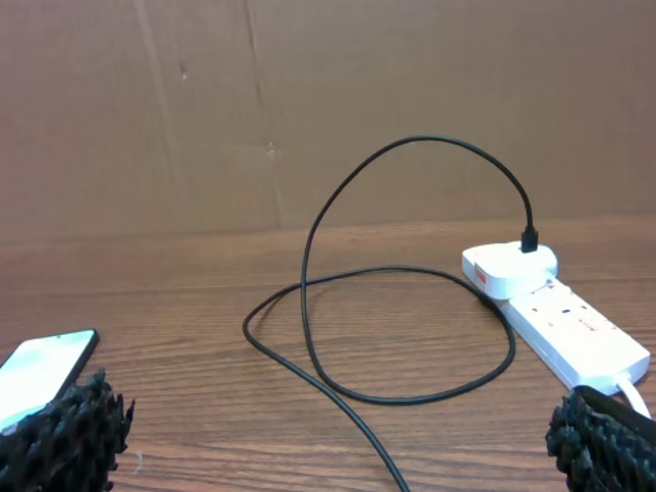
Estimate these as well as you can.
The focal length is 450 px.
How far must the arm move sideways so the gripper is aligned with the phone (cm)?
left 27.9cm

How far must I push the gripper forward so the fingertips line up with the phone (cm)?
24.1cm

